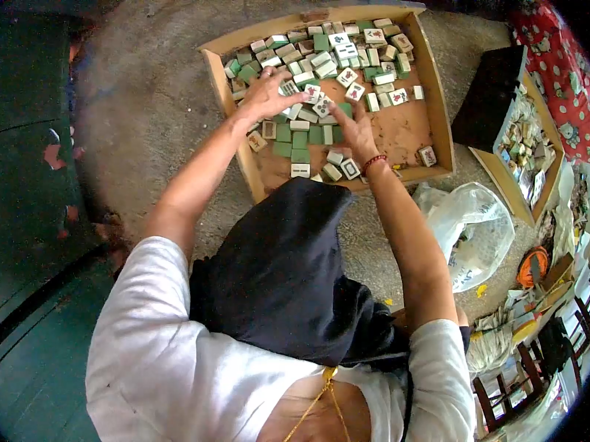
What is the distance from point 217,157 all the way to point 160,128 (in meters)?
0.36

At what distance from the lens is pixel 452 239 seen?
1.089ft

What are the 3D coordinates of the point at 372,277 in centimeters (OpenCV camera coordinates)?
(21.3, 15.3, 58.2)

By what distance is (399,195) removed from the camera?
30.6 centimetres

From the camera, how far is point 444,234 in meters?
0.35

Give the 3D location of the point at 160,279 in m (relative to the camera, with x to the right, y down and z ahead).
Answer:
(-0.119, 0.053, 0.172)

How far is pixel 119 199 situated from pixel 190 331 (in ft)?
2.31

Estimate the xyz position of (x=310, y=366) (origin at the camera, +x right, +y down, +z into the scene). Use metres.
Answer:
(0.017, 0.134, 0.178)

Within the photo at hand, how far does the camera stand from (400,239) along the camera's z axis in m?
0.29

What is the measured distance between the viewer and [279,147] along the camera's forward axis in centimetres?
45.5

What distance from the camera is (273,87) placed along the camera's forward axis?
33.8 centimetres

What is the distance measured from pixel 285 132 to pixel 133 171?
488 millimetres

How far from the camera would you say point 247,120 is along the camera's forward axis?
0.33m

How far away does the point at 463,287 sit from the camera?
397 mm

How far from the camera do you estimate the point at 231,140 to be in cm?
31.7
